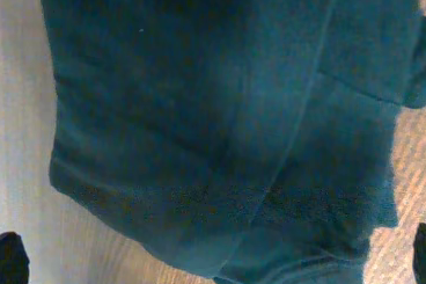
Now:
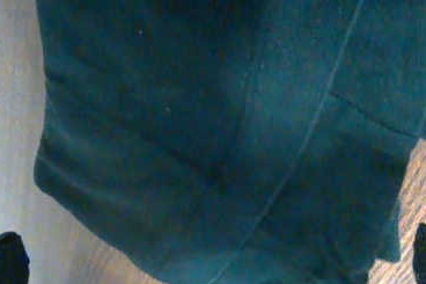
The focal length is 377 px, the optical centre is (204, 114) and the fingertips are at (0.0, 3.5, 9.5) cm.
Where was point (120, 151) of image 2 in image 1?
[129, 144]
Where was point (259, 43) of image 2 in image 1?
[250, 29]
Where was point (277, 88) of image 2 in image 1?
[269, 70]
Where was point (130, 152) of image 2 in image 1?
[138, 145]
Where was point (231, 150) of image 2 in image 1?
[232, 133]
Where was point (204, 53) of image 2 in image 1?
[200, 44]
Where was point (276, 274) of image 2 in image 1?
[283, 249]
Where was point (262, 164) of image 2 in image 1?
[262, 144]
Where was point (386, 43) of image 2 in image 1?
[363, 19]
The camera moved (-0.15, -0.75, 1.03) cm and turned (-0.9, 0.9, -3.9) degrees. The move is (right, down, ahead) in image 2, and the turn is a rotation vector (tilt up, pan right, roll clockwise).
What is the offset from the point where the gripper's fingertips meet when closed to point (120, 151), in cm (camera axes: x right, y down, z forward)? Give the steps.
Same point in image 1: (129, 144)
Lens distortion: small
Without the rotation = (129, 144) rotated by (0.9, -0.9, 3.9) degrees = (121, 133)
Parallax in y = 133 - 151 = -18 px
Pixels from centre = 133 - 114 = 19 px
Depth = (focal length × move down - pixels from centre × move ahead) / parallax = (377 × (-0.75) - 19 × 1.03) / (-18) = (-282.75 - 19.57) / (-18) = -302.32 / (-18) = 16.8 cm
Right of the camera = (x - centre x) × depth / focal length = (120 - 204) × 16.8 / 377 = -3.7 cm
Down from the camera = (y - centre y) × depth / focal length = (151 - 114) × 16.8 / 377 = 1.6 cm
From the fingertips = (right, down, depth) - fingertips = (-3.7, 1.6, 16.8) - (0.0, 3.5, 9.5) = (-3.7, -1.9, 7.3) cm
Between the fingers? no
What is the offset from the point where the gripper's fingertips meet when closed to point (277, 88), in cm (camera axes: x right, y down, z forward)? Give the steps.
Same point in image 1: (269, 70)
Lens distortion: small
Without the rotation = (269, 70) rotated by (0.9, -0.9, 3.9) degrees = (266, 68)
Parallax in y = 68 - 88 = -20 px
Pixels from centre = 68 - 114 = -46 px
Depth = (focal length × move down - pixels from centre × move ahead) / parallax = (377 × (-0.75) - (-46) × 1.03) / (-20) = (-282.75 - (-47.38)) / (-20) = -235.37 / (-20) = 11.8 cm
Right of the camera = (x - centre x) × depth / focal length = (277 - 204) × 11.8 / 377 = 2.3 cm
Down from the camera = (y - centre y) × depth / focal length = (88 - 114) × 11.8 / 377 = -0.8 cm
From the fingertips = (right, down, depth) - fingertips = (2.3, -0.8, 11.8) - (0.0, 3.5, 9.5) = (2.3, -4.3, 2.3) cm
Between the fingers? no
